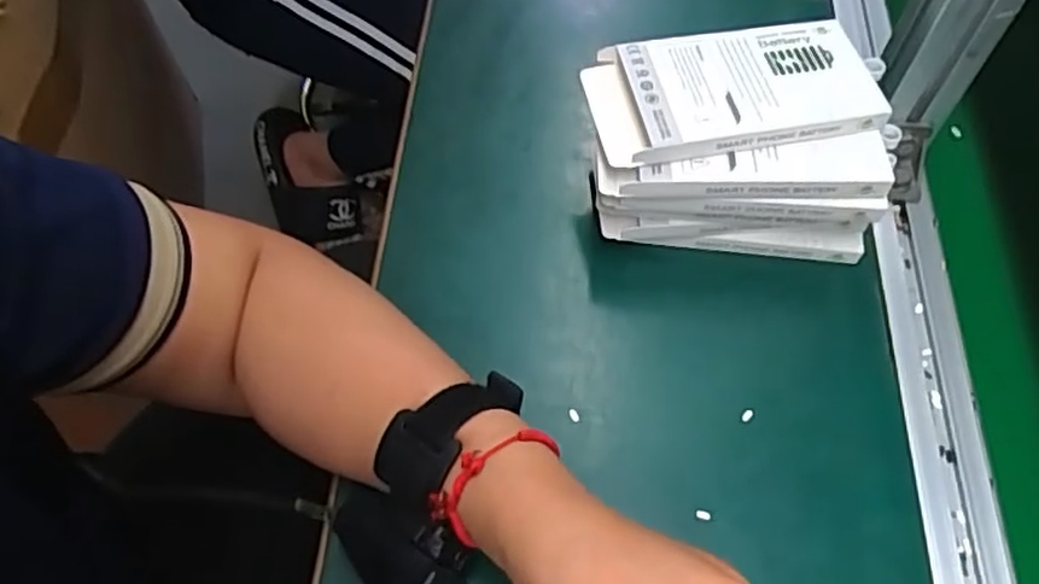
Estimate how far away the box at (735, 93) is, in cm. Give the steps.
Opposite edges: (590, 114), (871, 71)
Actual size ≈ 15.6 cm
Apparent size = √((871 − 590)² + (114 − 71)²) = 284 px
Focal length ≈ 760 px
Distance = focal length × actual size ÷ apparent size = 760 × 15.6 ÷ 284 = 41.7 cm
